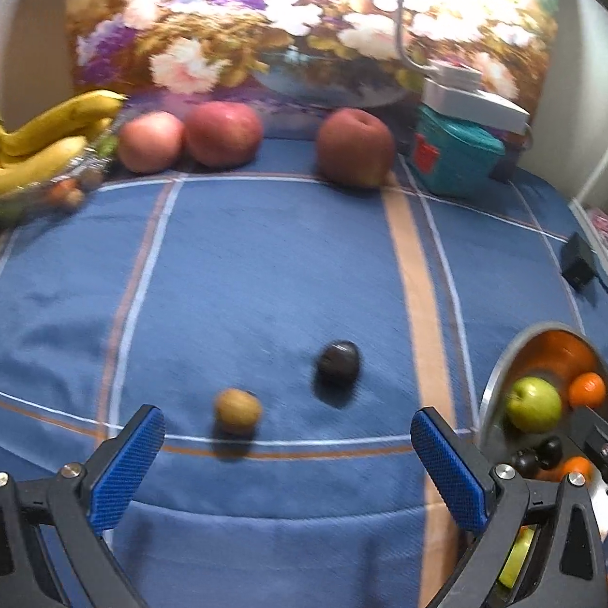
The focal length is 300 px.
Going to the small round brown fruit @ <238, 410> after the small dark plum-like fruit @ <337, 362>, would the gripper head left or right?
left

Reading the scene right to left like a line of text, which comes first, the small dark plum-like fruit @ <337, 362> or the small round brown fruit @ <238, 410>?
the small dark plum-like fruit

